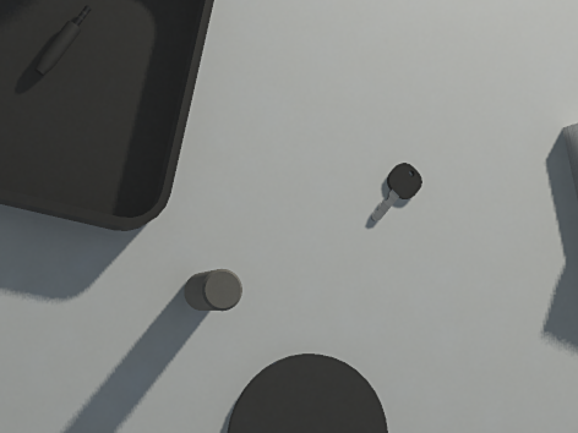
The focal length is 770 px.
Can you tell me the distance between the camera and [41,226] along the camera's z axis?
39.2 cm

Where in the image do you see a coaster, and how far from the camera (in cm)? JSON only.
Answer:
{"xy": [315, 428], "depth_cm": 42.6}

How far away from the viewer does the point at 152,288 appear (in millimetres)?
408

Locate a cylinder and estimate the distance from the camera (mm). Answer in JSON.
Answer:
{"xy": [213, 290], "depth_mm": 374}

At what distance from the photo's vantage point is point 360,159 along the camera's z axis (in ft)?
1.505

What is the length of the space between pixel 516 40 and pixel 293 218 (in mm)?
199

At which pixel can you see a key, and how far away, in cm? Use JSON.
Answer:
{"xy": [399, 187], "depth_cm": 46.1}

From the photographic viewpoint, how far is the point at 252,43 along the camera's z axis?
0.444 meters

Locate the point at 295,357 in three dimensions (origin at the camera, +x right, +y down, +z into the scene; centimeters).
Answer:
(0.4, 7.7, 42.7)

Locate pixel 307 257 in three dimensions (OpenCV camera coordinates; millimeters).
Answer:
(11, 23, 440)

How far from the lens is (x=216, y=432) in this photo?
1.350ft

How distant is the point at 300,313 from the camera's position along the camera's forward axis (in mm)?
435

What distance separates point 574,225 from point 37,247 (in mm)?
333

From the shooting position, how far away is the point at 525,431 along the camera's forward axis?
1.557ft

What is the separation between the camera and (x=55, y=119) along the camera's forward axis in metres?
0.398
